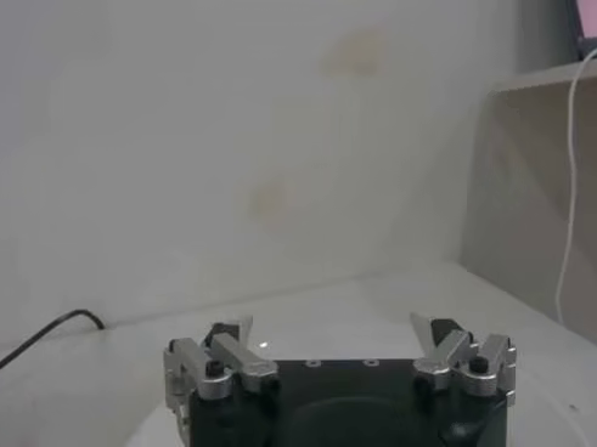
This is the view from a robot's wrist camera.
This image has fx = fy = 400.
- estimated 3D distance, the spot at pixel x=465, y=193 to the spot at pixel x=265, y=136: 32.8 centimetres
- camera-nearest of the spot at pixel x=332, y=261 and the spot at pixel x=593, y=69: the spot at pixel x=593, y=69
- the spot at pixel x=465, y=193 distance to camera: 63.2 centimetres
- the spot at pixel x=265, y=136 depth value: 56.4 centimetres
- line length the spot at pixel x=317, y=207 to the spot at pixel x=360, y=193: 6.8 centimetres
- distance camera to the spot at pixel x=360, y=193: 60.2 centimetres
